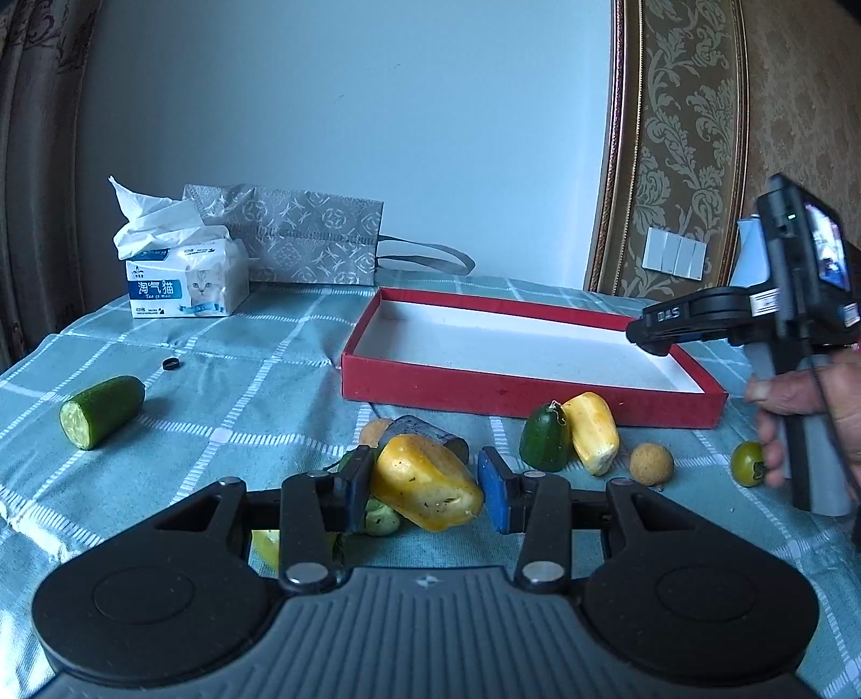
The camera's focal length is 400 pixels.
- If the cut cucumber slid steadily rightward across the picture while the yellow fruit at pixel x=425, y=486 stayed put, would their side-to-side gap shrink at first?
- Yes.
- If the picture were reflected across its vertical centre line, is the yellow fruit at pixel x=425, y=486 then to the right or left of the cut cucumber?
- Left.
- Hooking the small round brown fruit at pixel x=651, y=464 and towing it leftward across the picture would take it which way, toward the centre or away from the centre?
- Toward the centre.
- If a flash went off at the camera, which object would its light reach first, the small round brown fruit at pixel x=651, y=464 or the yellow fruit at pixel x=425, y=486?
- The yellow fruit.
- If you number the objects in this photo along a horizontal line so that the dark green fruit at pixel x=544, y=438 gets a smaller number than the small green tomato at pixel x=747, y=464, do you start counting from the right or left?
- Left.
